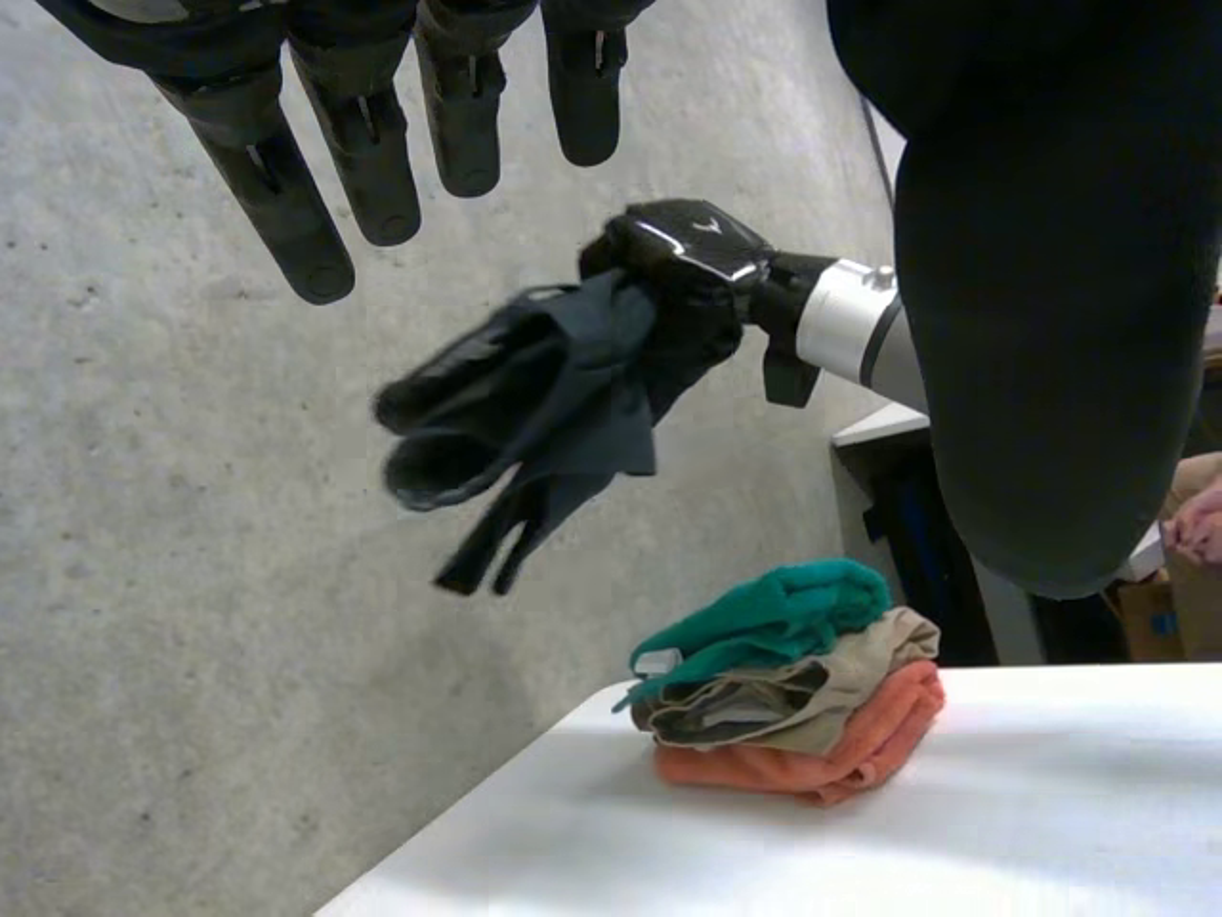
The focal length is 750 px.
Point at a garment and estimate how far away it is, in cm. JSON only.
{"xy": [787, 616], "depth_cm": 58.4}
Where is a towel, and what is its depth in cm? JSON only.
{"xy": [795, 707], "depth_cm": 58.1}
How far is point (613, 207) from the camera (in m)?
1.257
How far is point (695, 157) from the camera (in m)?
1.516
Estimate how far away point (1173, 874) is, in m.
0.420
